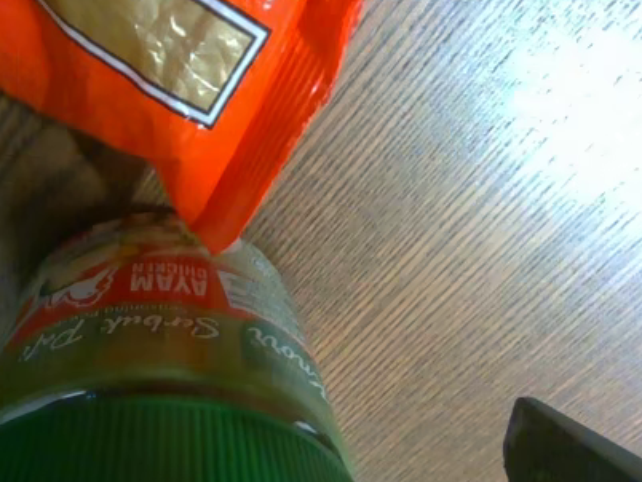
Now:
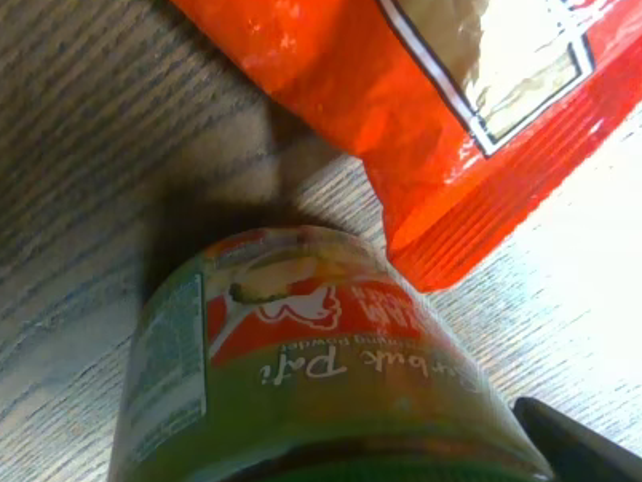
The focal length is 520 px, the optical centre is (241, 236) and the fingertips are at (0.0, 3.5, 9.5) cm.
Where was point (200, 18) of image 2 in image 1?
out of view
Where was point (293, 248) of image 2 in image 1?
[106, 238]
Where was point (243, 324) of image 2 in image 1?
[34, 313]
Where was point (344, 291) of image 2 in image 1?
[123, 269]
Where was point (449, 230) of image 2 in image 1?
[225, 193]
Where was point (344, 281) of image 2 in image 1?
[130, 260]
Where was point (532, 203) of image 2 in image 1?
[286, 151]
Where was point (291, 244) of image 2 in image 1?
[106, 235]
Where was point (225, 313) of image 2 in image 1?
[30, 306]
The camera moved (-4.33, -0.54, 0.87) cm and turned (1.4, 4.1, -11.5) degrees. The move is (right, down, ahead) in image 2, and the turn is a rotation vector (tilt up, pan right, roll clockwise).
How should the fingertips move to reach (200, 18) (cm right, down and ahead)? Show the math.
Same point in image 1: out of view, so can't triangulate
Estimated depth ≈ 7.8 cm
Right of the camera = (x − centre x) × depth / focal length = (200 − 241) × 7.8 / 520 = -0.6 cm
Down from the camera = (y − centre y) × depth / focal length = (18 − 236) × 7.8 / 520 = -3.3 cm
Offset = (right, down, depth) − fingertips = (-0.6, -3.3, 7.8) − (0.0, 3.5, 9.5) = (-0.6, -6.8, -1.7) cm
Would closing now pinch that exact spot? no
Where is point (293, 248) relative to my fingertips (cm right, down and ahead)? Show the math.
Same point in image 1: (106, 238)
Lens distortion: small
With the camera's turn undone = (106, 238) rotated by (-1.4, -4.1, 11.5) degrees = (67, 219)
Shift in x = 67 − 293 = -226 px
Pixels from centre = 67 − 241 = -174 px
Depth = (focal length × move right − pixels from centre × move ahead) / shift = (520 × (-4.33) − (-174) × 0.87) / (-226) = (-2251.6 − (-151.38)) / (-226) = -2100.22 / (-226) = 9.3 cm
Right of the camera = (x − centre x) × depth / focal length = (293 − 241) × 9.3 / 520 = 0.9 cm
Down from the camera = (y − centre y) × depth / focal length = (248 − 236) × 9.3 / 520 = 0.2 cm
Offset = (right, down, depth) − fingertips = (0.9, 0.2, 9.3) − (0.0, 3.5, 9.5) = (0.9, -3.3, -0.2) cm
Would closing now pinch that exact spot? no
